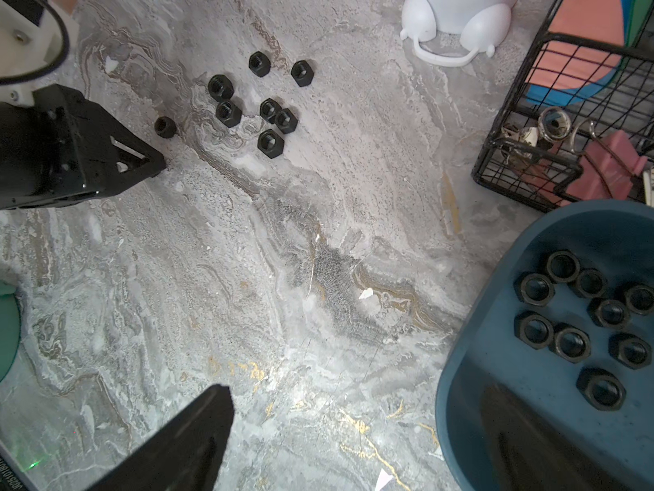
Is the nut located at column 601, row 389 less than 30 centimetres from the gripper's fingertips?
Yes.
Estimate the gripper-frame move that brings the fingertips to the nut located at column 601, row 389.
15.7 centimetres right, 7.2 centimetres down and 5.9 centimetres forward.
